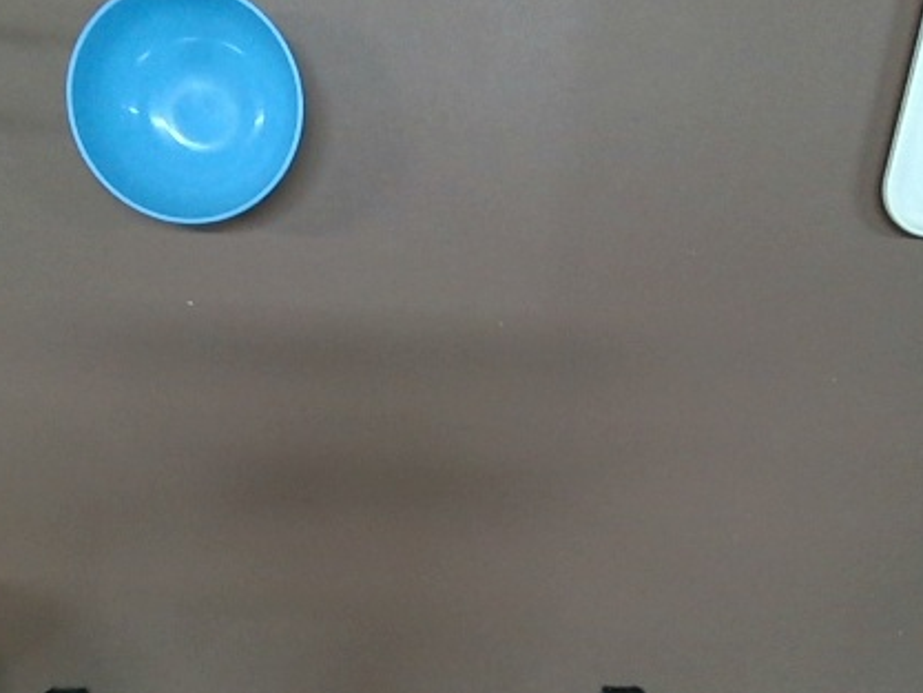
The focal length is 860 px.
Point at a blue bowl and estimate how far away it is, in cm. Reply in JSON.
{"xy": [182, 78], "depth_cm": 51.5}
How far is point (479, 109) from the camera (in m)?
0.54
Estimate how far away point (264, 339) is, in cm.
57.1
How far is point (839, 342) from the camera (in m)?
0.58
